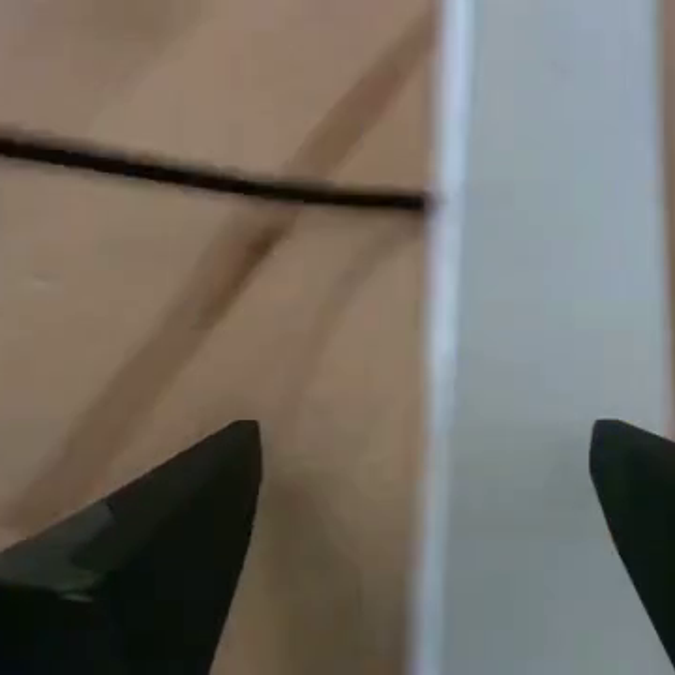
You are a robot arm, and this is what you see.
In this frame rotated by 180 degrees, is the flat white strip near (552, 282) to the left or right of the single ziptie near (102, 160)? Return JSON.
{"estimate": "left"}
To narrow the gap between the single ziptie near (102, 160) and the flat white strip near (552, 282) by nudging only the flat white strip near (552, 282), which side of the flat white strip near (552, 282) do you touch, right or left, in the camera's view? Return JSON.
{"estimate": "right"}
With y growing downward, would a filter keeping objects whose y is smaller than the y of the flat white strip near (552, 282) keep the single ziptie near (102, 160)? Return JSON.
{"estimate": "yes"}
